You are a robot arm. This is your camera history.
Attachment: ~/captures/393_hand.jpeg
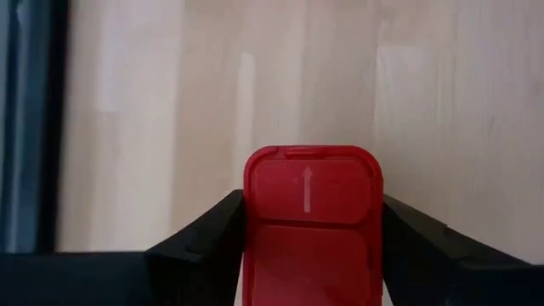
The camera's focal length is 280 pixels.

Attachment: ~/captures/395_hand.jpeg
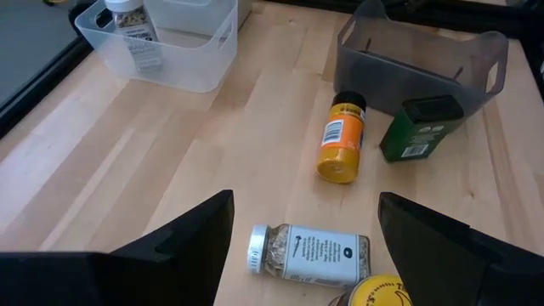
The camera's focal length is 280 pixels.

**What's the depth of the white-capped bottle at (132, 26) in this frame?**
approximately 371 mm

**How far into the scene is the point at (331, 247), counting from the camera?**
approximately 246 mm

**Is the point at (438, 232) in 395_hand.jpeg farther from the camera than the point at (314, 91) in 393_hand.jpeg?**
no

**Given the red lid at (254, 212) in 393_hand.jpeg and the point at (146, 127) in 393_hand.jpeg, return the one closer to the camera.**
the red lid at (254, 212) in 393_hand.jpeg

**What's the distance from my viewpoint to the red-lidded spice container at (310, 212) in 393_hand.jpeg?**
approximately 93 mm

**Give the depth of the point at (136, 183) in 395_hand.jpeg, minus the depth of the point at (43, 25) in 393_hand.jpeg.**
104 mm

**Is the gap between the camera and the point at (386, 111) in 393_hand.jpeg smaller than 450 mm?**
yes

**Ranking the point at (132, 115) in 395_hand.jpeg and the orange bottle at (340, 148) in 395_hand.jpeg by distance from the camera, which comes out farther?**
the point at (132, 115) in 395_hand.jpeg

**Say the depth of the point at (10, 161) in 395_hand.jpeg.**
approximately 344 mm

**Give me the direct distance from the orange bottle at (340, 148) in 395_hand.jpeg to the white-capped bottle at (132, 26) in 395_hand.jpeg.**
approximately 322 mm

